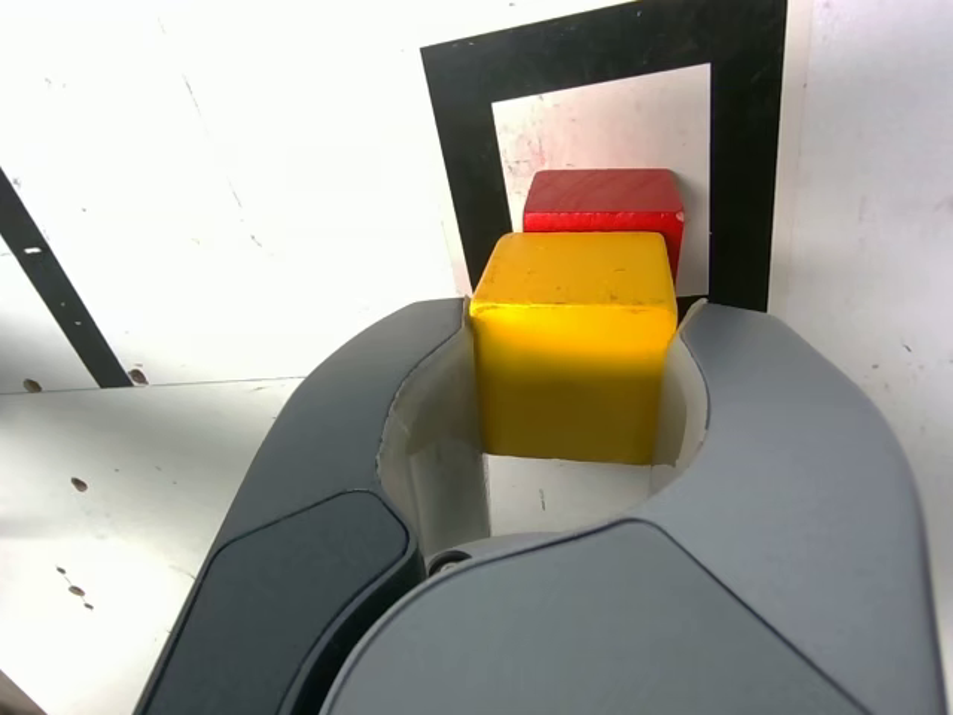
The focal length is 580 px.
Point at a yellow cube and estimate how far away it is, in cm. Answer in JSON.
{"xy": [574, 316], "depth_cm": 11.0}
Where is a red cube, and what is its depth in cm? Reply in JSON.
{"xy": [571, 200], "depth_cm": 15.5}
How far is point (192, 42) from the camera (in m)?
0.179
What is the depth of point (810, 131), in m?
0.161
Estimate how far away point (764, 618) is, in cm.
5.3
